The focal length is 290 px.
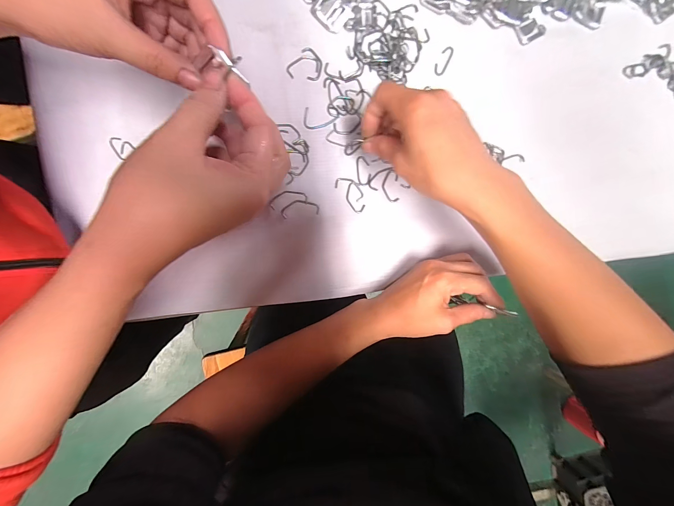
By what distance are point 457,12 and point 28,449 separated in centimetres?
48.2

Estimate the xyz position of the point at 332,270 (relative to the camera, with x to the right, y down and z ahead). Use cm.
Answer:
(-0.5, 1.9, 31.2)

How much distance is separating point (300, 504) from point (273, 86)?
36.3cm

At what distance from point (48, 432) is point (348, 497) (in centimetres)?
19.1

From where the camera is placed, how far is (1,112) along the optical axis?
0.421 m

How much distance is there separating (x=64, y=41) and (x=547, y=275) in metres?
0.325

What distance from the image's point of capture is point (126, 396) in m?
1.009

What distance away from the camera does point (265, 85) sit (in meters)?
0.296

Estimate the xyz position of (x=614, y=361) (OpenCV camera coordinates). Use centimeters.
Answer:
(17.5, 6.8, 18.0)

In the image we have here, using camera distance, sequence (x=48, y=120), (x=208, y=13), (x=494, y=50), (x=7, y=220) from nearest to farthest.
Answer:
(x=208, y=13) < (x=7, y=220) < (x=48, y=120) < (x=494, y=50)

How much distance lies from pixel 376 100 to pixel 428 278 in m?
0.159

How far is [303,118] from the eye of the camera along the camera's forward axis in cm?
30.2

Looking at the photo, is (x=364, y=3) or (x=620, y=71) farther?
(x=620, y=71)

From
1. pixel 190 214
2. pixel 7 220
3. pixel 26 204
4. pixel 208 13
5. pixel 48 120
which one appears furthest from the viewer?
pixel 48 120

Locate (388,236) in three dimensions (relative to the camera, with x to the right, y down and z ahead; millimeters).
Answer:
(57, -18, 317)

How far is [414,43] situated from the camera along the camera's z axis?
0.308 m

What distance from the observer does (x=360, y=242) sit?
0.315m

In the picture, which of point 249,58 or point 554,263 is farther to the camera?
point 249,58

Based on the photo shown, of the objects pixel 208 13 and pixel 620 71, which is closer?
pixel 208 13

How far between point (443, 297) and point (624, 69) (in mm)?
357

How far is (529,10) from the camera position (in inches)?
12.43

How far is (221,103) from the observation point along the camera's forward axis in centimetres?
16.2

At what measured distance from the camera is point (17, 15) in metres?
0.155
